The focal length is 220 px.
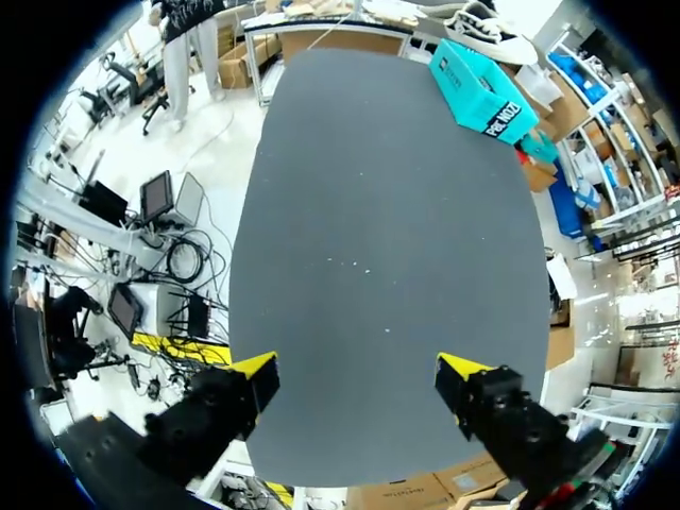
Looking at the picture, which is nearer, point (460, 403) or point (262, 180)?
point (460, 403)

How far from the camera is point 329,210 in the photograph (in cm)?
35.6

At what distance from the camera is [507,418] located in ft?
0.14

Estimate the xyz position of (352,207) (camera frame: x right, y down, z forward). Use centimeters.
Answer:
(-0.4, -10.7, 36.2)

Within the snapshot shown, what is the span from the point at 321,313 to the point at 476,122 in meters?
0.59

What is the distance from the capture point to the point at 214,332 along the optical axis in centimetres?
88.5

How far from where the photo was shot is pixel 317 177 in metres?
0.36

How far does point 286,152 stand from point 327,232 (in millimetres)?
185

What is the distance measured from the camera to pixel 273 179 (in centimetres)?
35.3

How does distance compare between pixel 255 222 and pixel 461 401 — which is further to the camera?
pixel 255 222

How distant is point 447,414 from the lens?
327 mm

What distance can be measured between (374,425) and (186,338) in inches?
41.91

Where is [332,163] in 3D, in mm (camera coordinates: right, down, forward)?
(-41, -199, 372)

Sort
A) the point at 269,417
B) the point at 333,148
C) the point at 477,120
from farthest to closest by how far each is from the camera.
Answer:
the point at 477,120 → the point at 333,148 → the point at 269,417

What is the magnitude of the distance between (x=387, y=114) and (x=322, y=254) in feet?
1.21

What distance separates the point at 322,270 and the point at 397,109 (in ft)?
1.40

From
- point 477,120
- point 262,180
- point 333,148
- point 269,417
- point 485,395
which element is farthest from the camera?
point 477,120

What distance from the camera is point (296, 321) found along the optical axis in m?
0.32

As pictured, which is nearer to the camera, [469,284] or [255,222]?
[255,222]

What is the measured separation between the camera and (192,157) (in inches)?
42.53

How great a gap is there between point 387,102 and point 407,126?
96mm

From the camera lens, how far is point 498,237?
0.40 meters

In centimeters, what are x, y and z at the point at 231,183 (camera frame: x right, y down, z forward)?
(-71.8, -51.7, 108.0)
